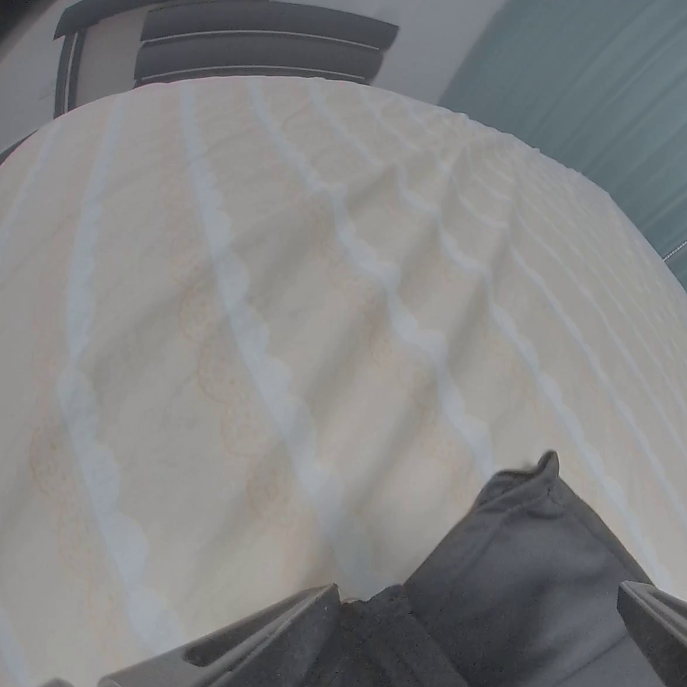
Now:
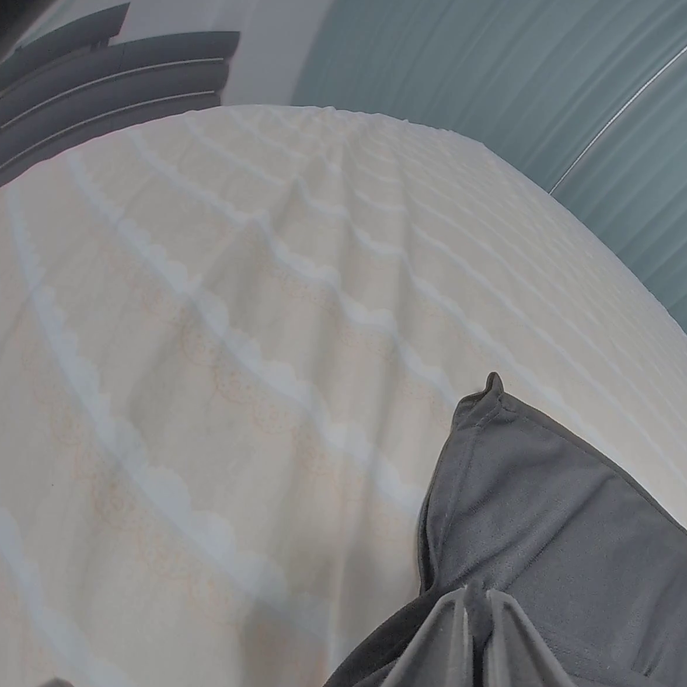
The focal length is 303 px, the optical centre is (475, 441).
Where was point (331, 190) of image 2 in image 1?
[431, 187]
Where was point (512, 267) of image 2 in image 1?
[610, 324]
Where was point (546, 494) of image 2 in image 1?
[563, 626]
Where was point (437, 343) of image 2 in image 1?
[492, 391]
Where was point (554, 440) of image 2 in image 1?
[600, 555]
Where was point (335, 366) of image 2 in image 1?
[347, 386]
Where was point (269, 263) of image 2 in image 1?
[324, 242]
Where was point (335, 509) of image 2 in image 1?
[273, 576]
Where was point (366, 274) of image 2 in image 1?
[434, 284]
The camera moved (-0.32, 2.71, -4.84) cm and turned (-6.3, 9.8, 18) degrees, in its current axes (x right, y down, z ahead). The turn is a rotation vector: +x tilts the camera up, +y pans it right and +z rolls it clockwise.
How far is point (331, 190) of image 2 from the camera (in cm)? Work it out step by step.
Match in image 1: (431, 187)
Lens distortion: too large to triangulate
Estimated depth ≈ 22.9 cm
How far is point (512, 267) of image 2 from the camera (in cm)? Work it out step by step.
Match in image 1: (610, 324)
Lens distortion: too large to triangulate
Estimated depth ≈ 35.0 cm
